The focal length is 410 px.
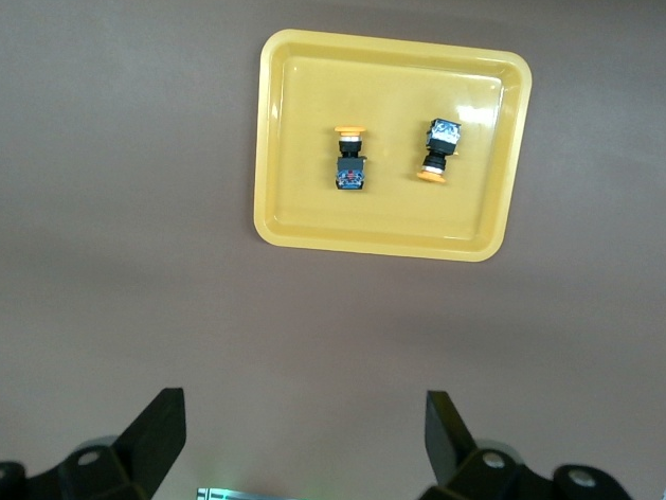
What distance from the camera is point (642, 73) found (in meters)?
0.524

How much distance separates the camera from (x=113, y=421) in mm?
638

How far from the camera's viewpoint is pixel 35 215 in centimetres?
56.2

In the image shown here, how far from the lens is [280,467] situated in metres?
0.659

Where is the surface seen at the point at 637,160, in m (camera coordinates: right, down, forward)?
(0.415, -0.122, 0.549)

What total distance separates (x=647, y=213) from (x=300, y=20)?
539 millimetres

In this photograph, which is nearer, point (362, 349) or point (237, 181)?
point (237, 181)

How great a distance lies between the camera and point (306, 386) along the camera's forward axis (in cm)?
62.5

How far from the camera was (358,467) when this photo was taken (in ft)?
2.165

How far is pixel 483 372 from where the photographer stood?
0.621 meters

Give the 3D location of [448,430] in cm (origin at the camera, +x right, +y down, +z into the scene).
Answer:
(3.4, 5.3, 11.9)

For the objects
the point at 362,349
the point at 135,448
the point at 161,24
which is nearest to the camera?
the point at 135,448

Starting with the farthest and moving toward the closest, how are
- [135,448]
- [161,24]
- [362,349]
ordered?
[362,349], [161,24], [135,448]

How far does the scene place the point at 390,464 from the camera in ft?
2.162

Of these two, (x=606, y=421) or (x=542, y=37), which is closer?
(x=542, y=37)

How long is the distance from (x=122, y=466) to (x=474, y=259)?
51.1cm

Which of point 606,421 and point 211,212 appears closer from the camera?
point 211,212

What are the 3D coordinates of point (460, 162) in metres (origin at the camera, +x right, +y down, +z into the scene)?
(0.171, -0.118, 0.550)

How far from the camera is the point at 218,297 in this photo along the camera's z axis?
0.591m

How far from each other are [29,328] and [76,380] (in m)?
0.103

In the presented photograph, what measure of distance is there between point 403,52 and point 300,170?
0.194 meters

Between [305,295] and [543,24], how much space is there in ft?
1.544

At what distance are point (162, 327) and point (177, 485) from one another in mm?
281
